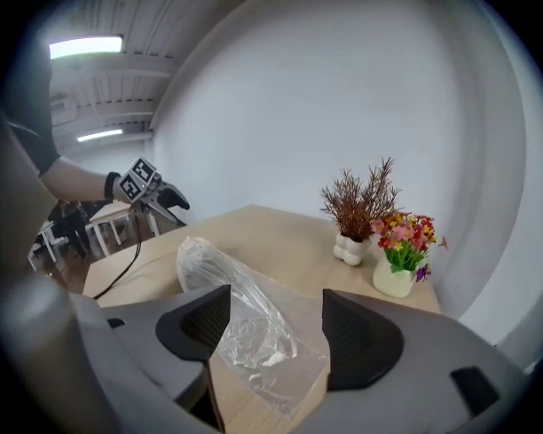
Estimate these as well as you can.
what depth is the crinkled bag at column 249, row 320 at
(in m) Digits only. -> 0.211
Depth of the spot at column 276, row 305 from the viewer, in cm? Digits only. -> 24.5
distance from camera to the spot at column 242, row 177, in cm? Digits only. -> 103.1
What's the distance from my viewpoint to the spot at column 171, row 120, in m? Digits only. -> 1.655
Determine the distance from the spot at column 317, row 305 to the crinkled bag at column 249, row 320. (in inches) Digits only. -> 5.5
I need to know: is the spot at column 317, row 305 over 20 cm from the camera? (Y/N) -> Y
